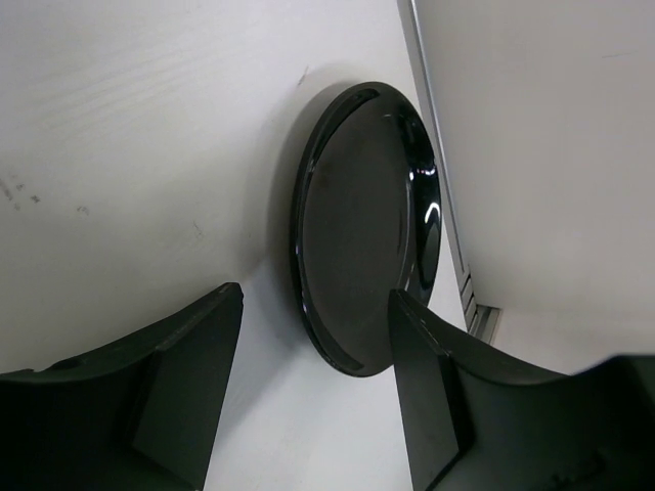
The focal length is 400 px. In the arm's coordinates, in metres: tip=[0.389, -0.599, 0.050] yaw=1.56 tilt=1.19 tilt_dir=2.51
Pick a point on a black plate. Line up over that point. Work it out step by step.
Black plate: pixel (363, 234)
Where the gripper would land: (264, 289)
Error right in the picture ~ 0.069 m
Error up in the picture ~ 0.023 m
Picture right, in the arm's axes = (cos(yaw), sin(yaw)) = (cos(1.56), sin(1.56)) = (0.011, 1.000)
Picture up, in the arm's axes = (-sin(yaw), cos(yaw)) = (-1.000, 0.011)
Move = error right * picture right + error up * picture up = 0.069 * (0.011, 1.000) + 0.023 * (-1.000, 0.011) = (-0.022, 0.069) m
New position = tip + move = (0.389, -0.599) + (-0.022, 0.069) = (0.367, -0.530) m
Length of the move = sqrt((-0.022)**2 + 0.069**2) = 0.072 m
Lined up before moving (within 0.02 m)? 0.072 >= 0.02, so no
